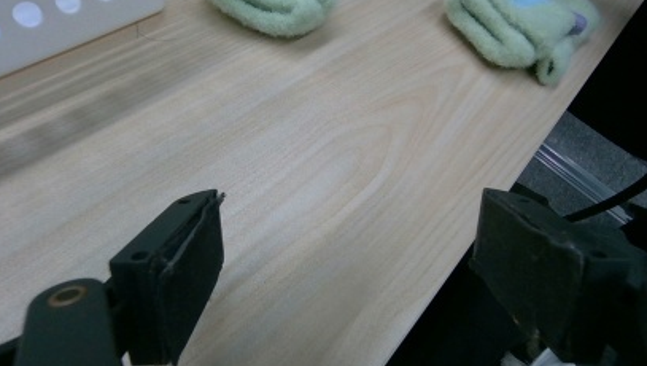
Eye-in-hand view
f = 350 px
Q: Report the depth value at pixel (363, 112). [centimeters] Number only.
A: 16.8
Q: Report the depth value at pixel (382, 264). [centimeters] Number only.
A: 13.2
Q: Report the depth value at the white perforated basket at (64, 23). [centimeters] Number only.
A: 13.8
